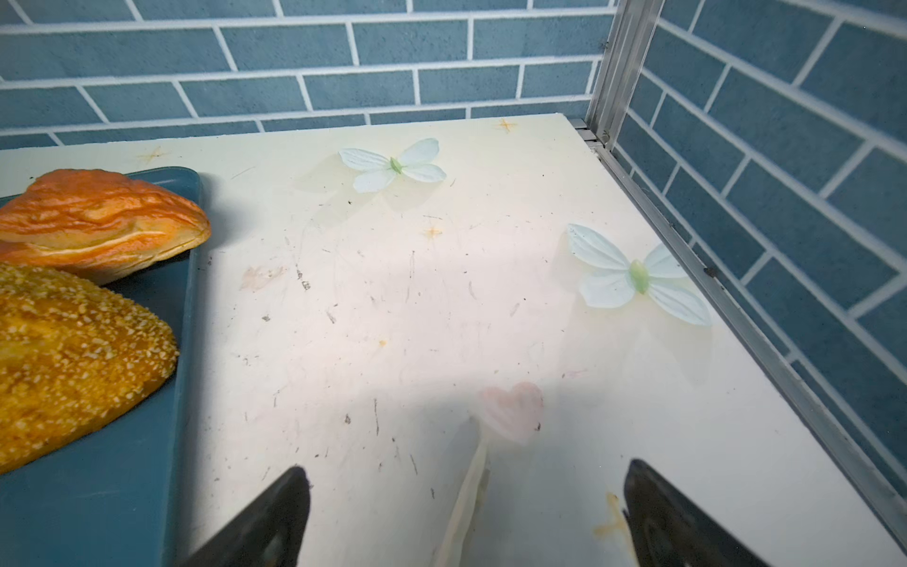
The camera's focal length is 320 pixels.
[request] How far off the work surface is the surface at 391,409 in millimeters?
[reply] 0 mm.
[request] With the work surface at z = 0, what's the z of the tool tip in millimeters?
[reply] 68 mm.
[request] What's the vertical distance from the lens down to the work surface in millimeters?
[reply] 173 mm.
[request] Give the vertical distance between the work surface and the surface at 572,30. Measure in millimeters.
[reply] 74 mm.
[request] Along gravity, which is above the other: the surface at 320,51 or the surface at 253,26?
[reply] The surface at 253,26.
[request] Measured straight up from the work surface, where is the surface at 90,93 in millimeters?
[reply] 38 mm.
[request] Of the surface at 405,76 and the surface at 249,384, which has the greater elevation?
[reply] The surface at 405,76.
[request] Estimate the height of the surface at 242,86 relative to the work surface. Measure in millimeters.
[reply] 38 mm.
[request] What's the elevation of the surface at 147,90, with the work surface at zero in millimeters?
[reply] 38 mm.
